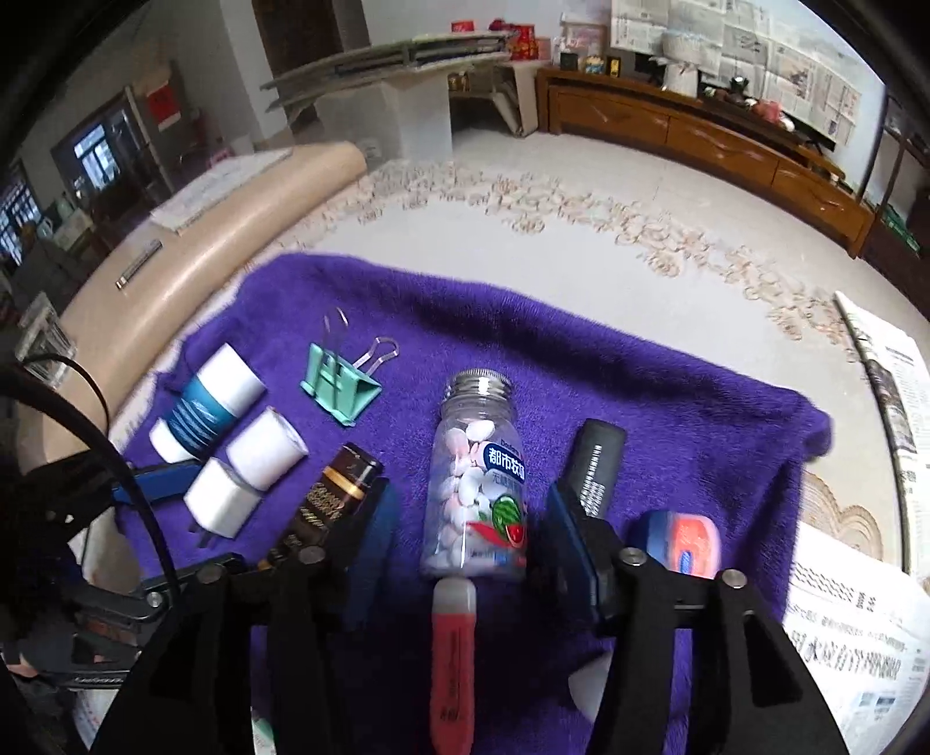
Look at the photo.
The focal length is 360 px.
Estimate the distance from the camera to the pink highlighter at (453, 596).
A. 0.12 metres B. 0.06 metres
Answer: A
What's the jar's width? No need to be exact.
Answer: 0.04 metres.
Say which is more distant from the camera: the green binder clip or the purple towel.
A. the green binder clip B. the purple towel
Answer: A
